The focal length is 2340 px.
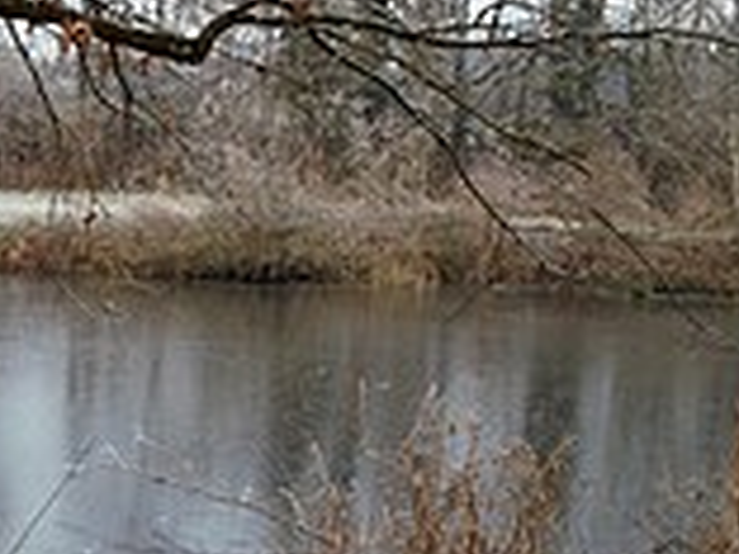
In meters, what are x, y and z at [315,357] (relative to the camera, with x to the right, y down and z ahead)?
(-0.40, 0.58, 17.15)

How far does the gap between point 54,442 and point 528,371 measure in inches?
179

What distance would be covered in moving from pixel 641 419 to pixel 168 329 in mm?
5201

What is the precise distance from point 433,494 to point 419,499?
0.41 feet

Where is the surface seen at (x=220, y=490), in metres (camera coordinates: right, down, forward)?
(-0.73, 1.04, 11.57)

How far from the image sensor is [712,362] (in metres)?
17.5

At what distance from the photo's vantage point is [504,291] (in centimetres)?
2243

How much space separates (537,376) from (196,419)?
3234 millimetres

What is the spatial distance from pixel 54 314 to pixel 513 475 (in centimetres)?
1185

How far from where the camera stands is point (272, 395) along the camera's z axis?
14998mm

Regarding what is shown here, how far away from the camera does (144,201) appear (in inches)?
910

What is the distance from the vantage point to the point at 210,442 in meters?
13.2

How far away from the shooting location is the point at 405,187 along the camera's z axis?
22.6 metres

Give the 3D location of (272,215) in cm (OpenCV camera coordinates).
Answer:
(-93, -59, 2266)

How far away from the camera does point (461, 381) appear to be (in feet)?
52.3

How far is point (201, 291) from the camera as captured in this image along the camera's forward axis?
22248mm

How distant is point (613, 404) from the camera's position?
601 inches
